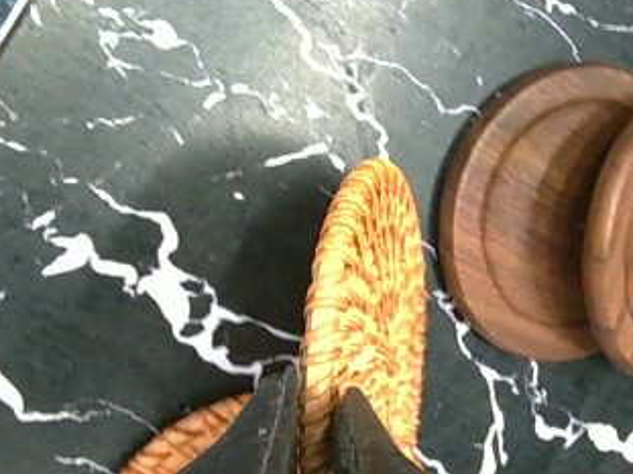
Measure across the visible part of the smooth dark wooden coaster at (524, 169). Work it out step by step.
Real size ≈ 8.4 cm
Edge pixels: (502, 349), (565, 65)
Size in pixels = √((565 - 502)² + (349 - 65)²) = 291 px
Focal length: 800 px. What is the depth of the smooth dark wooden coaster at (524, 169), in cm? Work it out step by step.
Distance = focal length · real size / size in pixels = 800 · 8.4 / 291 = 23.1 cm
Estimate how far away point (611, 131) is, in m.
0.230
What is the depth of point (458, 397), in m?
0.248
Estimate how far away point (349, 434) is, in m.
0.115
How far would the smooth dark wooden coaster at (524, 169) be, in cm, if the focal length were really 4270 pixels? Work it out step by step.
Distance = focal length · real size / size in pixels = 4270 · 8.4 / 291 = 123.3 cm
